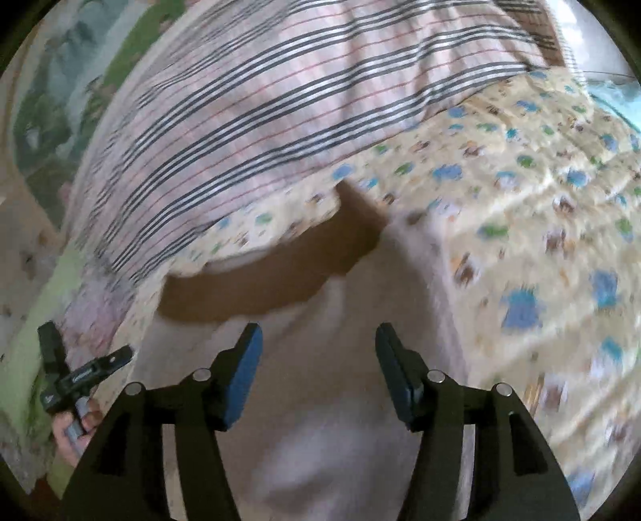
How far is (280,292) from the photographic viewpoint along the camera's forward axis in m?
0.27

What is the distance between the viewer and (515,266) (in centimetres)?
14.1

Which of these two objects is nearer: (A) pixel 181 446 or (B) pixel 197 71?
(A) pixel 181 446

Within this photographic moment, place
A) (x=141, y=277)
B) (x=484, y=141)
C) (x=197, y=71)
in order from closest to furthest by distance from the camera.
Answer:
(x=484, y=141)
(x=197, y=71)
(x=141, y=277)

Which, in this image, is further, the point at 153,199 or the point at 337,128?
the point at 153,199

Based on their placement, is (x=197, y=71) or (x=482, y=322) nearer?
(x=482, y=322)

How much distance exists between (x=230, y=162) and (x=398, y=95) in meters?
0.30

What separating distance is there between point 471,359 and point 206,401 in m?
0.15

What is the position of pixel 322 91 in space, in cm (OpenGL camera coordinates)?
(0.8, 25.6, -30.2)

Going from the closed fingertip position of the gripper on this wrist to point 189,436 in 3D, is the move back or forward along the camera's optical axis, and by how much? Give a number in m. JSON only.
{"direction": "back", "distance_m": 0.081}

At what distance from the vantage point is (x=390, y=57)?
25.8 cm

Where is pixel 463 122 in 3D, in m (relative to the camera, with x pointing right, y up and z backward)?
(0.197, 0.191, -0.249)

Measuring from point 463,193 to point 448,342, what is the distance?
0.15 metres

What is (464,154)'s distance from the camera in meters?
0.23

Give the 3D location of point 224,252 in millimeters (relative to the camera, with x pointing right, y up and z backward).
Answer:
(-153, 19, -386)

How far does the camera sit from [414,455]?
0.10m

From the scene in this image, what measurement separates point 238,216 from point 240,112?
18.2 cm

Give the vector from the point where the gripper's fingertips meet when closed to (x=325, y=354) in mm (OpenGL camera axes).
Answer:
(5, -33, -51)

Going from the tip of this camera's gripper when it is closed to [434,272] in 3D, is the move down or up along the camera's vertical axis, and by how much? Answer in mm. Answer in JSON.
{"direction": "up", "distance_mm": 30}

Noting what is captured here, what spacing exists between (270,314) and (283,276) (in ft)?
0.15

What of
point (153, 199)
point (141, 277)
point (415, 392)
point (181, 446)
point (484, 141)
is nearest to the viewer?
point (181, 446)

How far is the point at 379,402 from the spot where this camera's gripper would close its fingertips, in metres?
0.06

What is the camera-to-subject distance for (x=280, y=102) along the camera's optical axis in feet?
1.02

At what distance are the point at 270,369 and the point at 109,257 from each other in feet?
2.25

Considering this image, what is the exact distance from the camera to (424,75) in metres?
0.27

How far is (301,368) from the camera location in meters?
0.19

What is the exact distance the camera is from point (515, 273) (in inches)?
5.43
